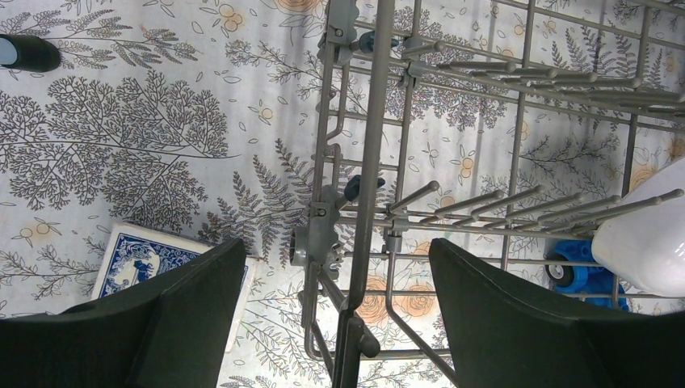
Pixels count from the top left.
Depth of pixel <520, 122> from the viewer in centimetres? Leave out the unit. 28.1
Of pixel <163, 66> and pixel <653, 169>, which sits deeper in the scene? pixel <653, 169>
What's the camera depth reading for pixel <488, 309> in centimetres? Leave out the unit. 9.1
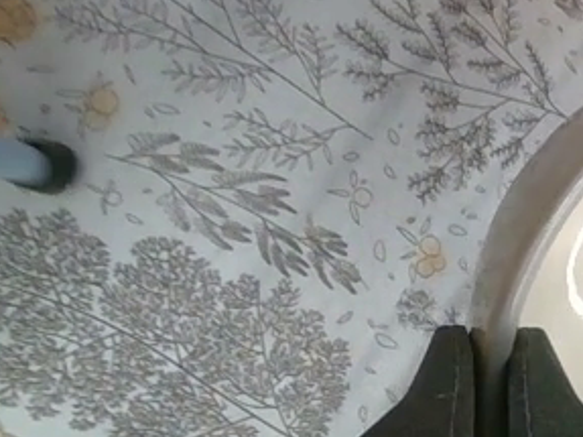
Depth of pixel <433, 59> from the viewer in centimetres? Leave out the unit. 38.2
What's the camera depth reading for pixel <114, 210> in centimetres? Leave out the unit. 36.1
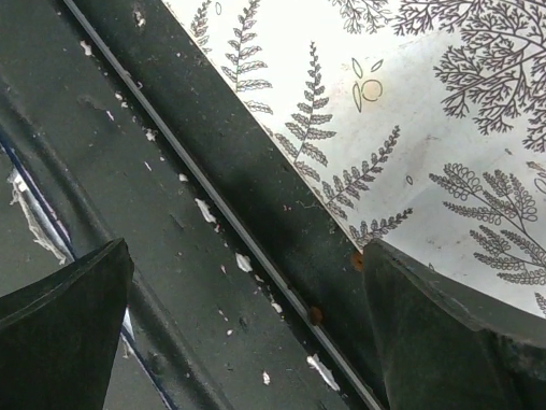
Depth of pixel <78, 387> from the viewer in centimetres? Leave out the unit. 10.4
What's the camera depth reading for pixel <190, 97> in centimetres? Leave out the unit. 18.7
